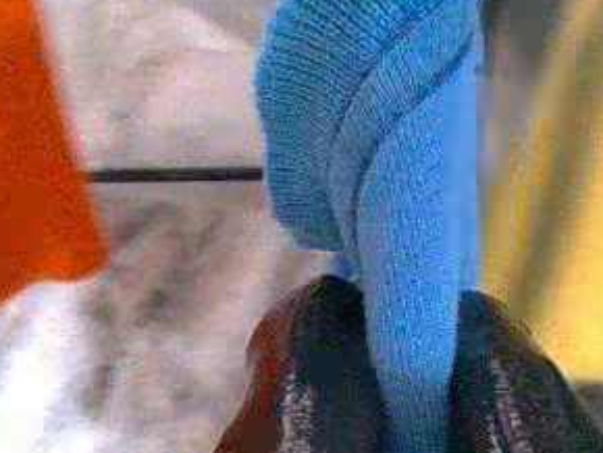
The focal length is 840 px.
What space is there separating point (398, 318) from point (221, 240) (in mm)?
904

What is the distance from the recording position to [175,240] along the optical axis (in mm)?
970

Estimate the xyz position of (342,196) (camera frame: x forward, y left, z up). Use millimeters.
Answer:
(78, -4, 3)

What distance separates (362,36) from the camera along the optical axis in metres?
0.075

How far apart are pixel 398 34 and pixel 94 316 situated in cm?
86.4

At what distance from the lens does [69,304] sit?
0.910m

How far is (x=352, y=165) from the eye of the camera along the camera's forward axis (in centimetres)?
7.6

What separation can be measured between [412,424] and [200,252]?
895mm

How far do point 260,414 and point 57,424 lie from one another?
0.808m

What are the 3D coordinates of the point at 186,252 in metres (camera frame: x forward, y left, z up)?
(0.958, 0.131, -0.031)

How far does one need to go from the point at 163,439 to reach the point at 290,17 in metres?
0.779

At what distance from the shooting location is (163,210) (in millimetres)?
997

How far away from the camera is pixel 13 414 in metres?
0.825

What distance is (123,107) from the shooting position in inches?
43.33

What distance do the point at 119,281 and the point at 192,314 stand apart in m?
0.094

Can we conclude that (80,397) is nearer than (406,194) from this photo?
No

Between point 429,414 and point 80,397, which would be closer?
point 429,414

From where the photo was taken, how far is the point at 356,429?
0.066 meters

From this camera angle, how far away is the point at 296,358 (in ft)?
0.233

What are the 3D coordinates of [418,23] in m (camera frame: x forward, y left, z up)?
(0.074, -0.010, 0.017)
